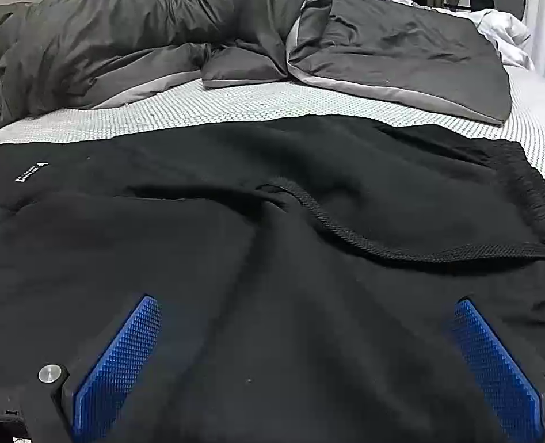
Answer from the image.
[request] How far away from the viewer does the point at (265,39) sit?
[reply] Around 29.5 inches
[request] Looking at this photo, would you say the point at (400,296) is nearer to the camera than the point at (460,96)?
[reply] Yes
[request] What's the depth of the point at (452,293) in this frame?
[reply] Around 7.7 inches
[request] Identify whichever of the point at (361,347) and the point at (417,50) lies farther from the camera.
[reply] The point at (417,50)
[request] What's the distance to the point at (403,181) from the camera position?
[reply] Around 10.7 inches
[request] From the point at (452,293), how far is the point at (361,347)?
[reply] Around 2.9 inches
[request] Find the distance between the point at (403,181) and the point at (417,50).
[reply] Around 25.3 inches
